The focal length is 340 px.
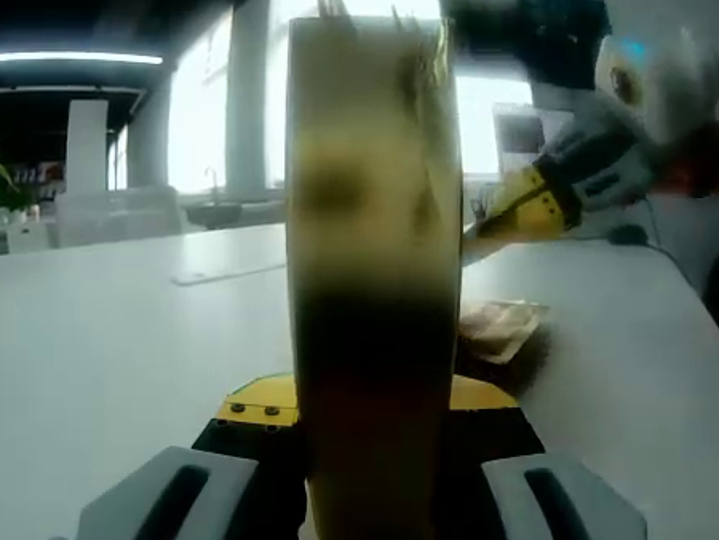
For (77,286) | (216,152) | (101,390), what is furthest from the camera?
(216,152)

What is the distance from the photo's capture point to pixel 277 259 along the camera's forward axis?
58.4 cm

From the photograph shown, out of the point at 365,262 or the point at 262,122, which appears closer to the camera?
the point at 365,262

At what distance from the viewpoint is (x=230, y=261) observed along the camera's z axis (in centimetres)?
57.7

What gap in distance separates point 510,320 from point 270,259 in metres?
0.45

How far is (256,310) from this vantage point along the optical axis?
33.4cm

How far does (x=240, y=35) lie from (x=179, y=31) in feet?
4.55

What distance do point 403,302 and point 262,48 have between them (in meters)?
2.90

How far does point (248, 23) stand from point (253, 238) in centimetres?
269.1

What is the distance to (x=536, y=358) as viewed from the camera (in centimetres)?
21.4

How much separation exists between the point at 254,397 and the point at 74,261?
0.71 m

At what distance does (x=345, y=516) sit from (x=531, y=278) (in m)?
0.41

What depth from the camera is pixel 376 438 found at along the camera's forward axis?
0.07 m

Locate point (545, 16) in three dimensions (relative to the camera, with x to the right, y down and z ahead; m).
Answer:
(0.638, -0.823, 0.763)

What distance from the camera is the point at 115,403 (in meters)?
0.15

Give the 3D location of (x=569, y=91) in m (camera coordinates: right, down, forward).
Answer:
(0.669, -0.537, 0.801)

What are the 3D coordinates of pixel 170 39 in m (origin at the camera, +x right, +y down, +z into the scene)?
(-2.394, -2.816, 2.996)

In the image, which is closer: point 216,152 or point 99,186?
point 216,152

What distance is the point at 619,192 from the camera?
15.5 cm

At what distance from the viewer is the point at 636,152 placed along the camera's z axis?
15.0 cm

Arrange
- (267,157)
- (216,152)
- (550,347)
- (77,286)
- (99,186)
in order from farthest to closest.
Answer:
(99,186) > (216,152) > (267,157) > (77,286) > (550,347)

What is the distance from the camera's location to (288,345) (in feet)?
0.84

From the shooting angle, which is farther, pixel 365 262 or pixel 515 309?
pixel 515 309
